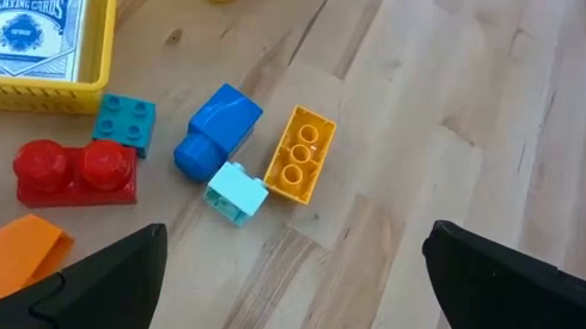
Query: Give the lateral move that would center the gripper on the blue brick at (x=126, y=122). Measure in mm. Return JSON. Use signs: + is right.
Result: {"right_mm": -93}
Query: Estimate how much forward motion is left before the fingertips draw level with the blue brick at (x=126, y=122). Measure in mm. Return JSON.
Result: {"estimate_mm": 136}
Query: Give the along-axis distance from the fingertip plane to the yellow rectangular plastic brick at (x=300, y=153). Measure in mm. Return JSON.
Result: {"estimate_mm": 151}
